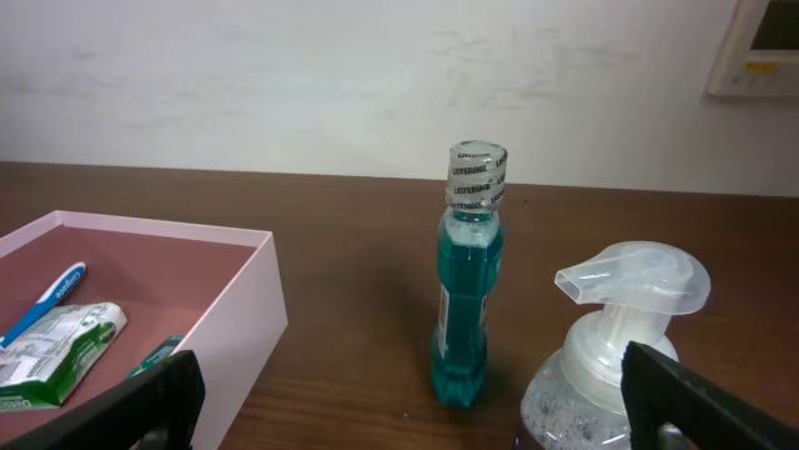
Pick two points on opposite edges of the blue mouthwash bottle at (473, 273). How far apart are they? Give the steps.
Physical span ≈ 3.2 cm
Endpoints: (438, 272), (496, 275)
Apparent span = √((496 - 438)² + (275 - 272)²) = 58 px
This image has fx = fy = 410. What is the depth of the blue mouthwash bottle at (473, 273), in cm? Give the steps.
Distance from the camera = focal length · physical span / apparent span = 410 · 3.2 / 58 = 22.6 cm
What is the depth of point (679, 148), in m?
0.555
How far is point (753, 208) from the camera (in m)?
0.547
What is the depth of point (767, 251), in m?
0.455
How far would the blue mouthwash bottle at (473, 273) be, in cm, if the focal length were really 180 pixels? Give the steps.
Distance from the camera = focal length · physical span / apparent span = 180 · 3.2 / 58 = 9.9 cm
